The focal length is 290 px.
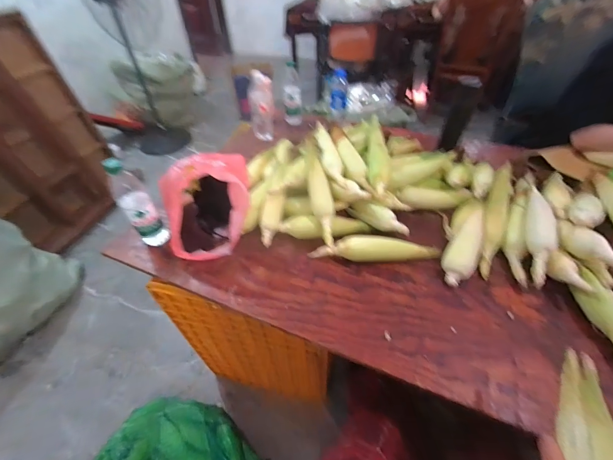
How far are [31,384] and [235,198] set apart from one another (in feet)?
4.16

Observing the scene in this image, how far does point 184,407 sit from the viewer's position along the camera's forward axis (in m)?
0.94

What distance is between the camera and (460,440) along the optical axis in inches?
21.00

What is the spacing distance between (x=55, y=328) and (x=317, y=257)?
56.36 inches

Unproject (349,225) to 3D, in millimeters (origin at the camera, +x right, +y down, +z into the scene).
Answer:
(114, -11, 760)

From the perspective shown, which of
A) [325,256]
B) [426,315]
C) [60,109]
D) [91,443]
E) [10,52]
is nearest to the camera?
[426,315]

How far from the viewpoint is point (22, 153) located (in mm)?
1582

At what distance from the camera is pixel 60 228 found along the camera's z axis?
71.18 inches

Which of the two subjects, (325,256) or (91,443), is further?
(91,443)

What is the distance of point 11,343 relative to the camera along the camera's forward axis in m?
1.22

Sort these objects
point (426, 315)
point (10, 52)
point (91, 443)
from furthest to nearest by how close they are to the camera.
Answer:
1. point (10, 52)
2. point (91, 443)
3. point (426, 315)

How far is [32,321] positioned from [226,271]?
1.23 m

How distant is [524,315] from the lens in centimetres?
58.4

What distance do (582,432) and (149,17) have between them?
2873 mm

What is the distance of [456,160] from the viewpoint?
0.81m

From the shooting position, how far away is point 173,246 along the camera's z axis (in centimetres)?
68.4

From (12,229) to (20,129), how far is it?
2.352 ft

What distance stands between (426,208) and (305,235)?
1.151 feet

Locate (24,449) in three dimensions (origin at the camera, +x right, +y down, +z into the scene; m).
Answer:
(-1.011, 0.787, 1.033)

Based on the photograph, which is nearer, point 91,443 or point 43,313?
point 91,443

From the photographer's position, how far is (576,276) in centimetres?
58.3

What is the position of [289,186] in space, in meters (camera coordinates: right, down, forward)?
(-0.043, -0.111, 0.724)
